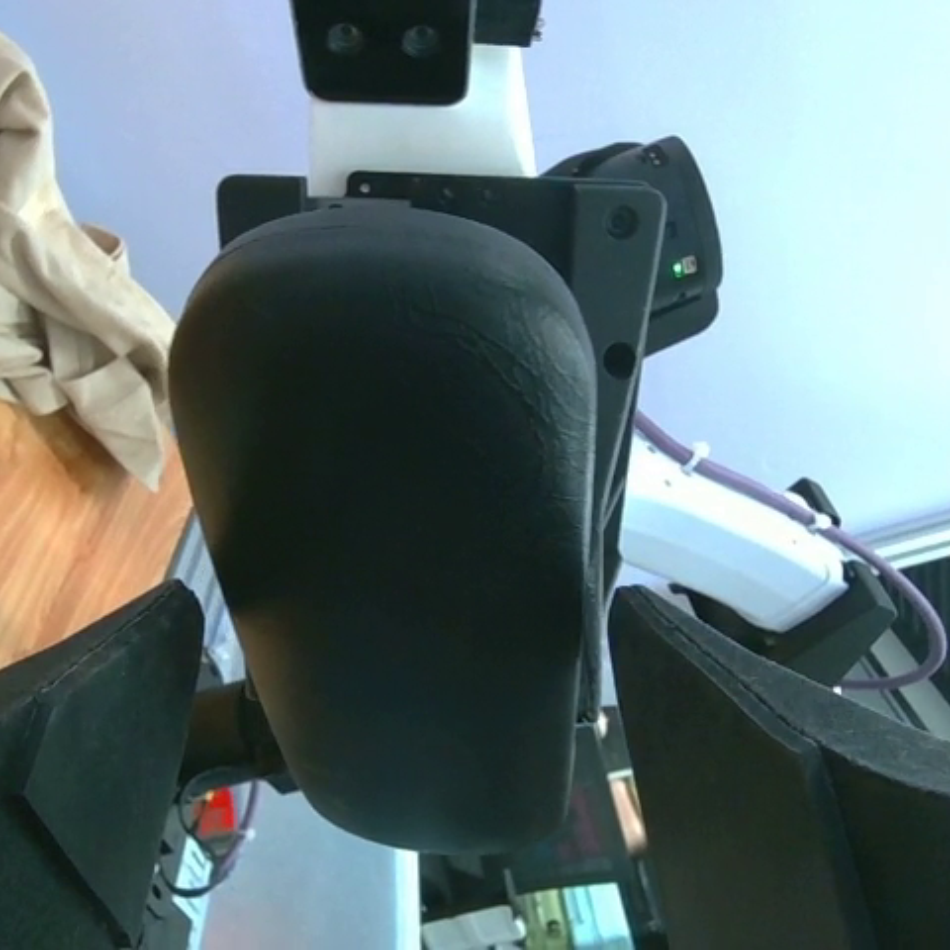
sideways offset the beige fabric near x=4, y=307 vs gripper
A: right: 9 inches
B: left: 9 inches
B
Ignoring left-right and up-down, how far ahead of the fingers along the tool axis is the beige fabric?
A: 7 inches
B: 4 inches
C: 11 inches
C
